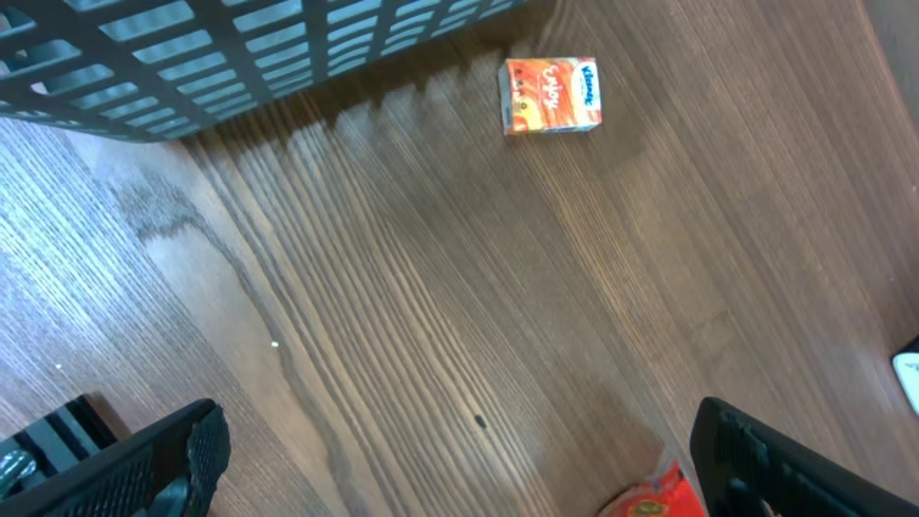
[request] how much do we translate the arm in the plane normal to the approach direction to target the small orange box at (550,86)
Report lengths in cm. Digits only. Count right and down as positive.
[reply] [6.7, -3.5]
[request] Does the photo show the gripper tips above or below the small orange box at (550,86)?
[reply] below
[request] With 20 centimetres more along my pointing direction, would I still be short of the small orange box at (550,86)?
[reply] yes
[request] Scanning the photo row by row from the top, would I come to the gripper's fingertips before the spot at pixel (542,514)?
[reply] yes
